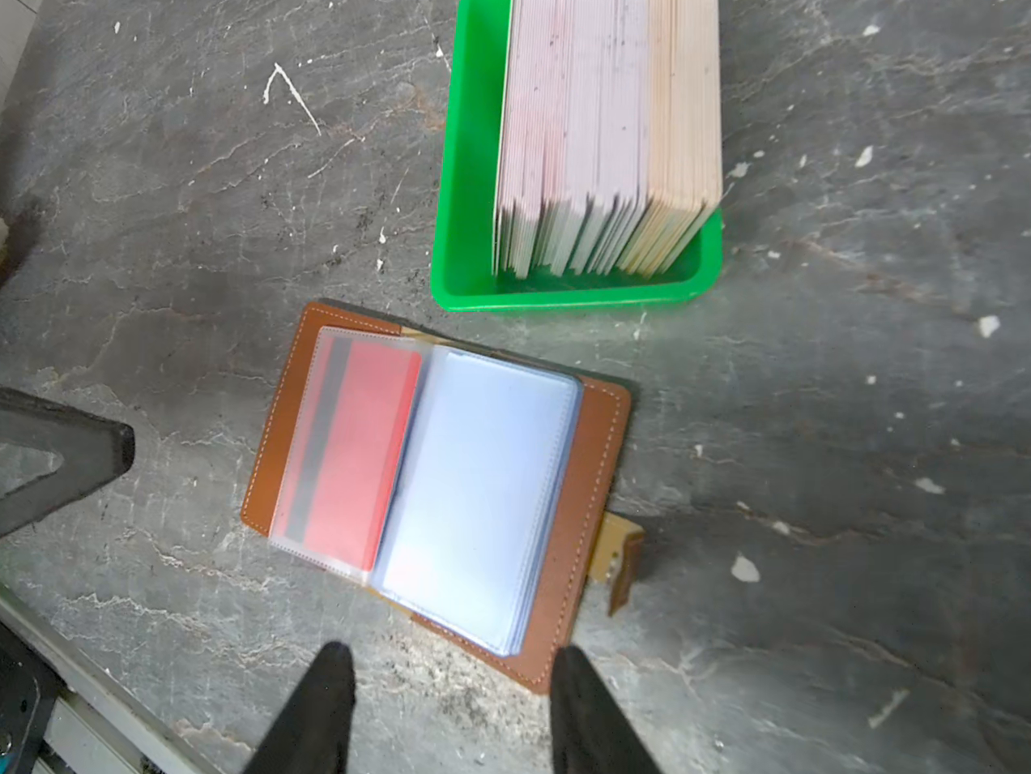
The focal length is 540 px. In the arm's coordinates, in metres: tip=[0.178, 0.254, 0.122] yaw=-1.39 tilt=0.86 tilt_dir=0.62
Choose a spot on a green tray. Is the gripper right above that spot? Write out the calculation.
Green tray: at (466, 288)
Where the gripper would land: (585, 599)
Error right in the image: about -0.031 m
Error up in the image: about 0.103 m
Image right, in the arm's axes = (cos(yaw), sin(yaw)) = (cos(-1.39), sin(-1.39)) = (0.180, -0.984)
Image up, in the arm's axes = (-sin(yaw), cos(yaw)) = (0.984, 0.180)
Move = error right * image right + error up * image up = -0.031 * (0.180, -0.984) + 0.103 * (0.984, 0.180) = (0.096, 0.049) m
Goal = tip + move = (0.178, 0.254) + (0.096, 0.049) = (0.274, 0.303) m
Length of the move = sqrt(0.096^2 + 0.049^2) = 0.108 m
Lined up (within 0.02 m)? 0.108 >= 0.02, so no
